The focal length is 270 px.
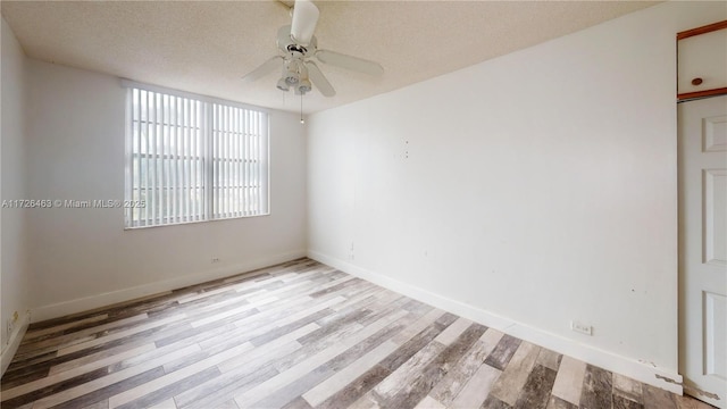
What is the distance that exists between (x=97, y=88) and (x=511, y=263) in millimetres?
4684

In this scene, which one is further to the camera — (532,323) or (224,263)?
(224,263)

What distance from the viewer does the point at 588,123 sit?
7.00 ft

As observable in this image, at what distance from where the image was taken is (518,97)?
2.47 m

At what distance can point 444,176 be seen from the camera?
9.91 feet

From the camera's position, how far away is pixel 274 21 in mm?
1988

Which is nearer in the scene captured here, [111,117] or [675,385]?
[675,385]

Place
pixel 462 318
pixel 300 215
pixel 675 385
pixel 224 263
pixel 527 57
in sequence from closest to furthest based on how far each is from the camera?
pixel 675 385 < pixel 527 57 < pixel 462 318 < pixel 224 263 < pixel 300 215

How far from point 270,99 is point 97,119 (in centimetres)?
194

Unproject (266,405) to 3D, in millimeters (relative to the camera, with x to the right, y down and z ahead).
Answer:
(-624, 1289, 1753)

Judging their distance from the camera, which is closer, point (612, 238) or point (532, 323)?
point (612, 238)

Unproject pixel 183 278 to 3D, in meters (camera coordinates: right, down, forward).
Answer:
(-2.39, 0.99, 3.62)

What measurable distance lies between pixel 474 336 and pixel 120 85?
4608 millimetres

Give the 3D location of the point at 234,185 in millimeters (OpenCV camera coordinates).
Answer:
(-1970, -286, 4168)

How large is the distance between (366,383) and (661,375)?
2039mm

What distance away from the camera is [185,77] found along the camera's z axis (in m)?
3.08

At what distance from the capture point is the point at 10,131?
87.5 inches

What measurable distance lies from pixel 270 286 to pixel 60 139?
2.71m

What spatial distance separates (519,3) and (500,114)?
37.5 inches

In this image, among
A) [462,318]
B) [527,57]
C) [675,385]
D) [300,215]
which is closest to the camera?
[675,385]

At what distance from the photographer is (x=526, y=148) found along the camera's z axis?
2449mm

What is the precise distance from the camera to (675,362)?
1.85 meters

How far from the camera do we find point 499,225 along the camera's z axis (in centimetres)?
264
